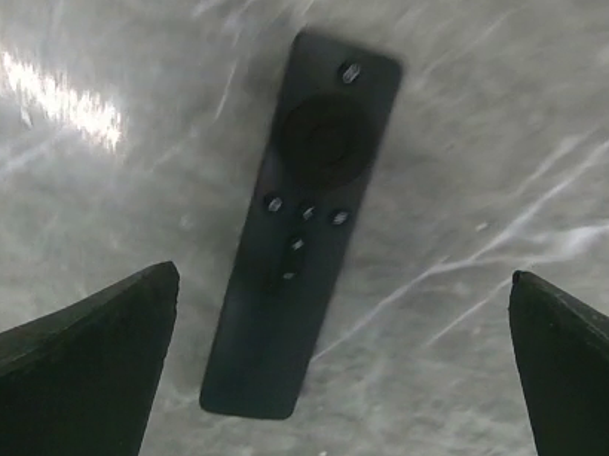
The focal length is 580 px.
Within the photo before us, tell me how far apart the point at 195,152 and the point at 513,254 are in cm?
13.6

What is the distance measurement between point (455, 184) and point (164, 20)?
0.120 m

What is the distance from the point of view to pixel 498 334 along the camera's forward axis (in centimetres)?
25.5

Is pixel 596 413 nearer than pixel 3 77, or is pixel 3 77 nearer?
pixel 596 413

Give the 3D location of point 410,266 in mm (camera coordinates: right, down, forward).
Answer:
(43, 16, 235)

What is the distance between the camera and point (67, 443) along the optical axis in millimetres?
102

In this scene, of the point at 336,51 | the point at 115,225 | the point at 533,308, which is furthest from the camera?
the point at 115,225

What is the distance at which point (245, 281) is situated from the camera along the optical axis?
21.6 centimetres

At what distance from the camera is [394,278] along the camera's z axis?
23.6 centimetres

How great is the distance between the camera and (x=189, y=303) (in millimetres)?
228

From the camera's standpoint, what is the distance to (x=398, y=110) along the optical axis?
0.688 feet

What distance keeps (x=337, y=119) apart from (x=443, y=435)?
165 millimetres

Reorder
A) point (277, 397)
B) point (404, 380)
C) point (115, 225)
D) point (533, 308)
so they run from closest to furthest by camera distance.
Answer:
point (533, 308) → point (115, 225) → point (277, 397) → point (404, 380)

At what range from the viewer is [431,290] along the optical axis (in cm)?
24.1

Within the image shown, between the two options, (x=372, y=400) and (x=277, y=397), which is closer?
(x=277, y=397)

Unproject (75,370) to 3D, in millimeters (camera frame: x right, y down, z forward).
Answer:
(-39, 24, 103)

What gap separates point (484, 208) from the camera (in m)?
0.230

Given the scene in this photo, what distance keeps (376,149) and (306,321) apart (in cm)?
7.2

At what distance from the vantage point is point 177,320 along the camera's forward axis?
0.231 m

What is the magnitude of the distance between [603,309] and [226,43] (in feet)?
0.665

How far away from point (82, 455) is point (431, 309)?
166mm

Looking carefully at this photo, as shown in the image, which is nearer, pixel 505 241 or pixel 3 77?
pixel 3 77

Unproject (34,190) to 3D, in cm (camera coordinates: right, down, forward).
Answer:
(-9.0, -1.3, 20.5)
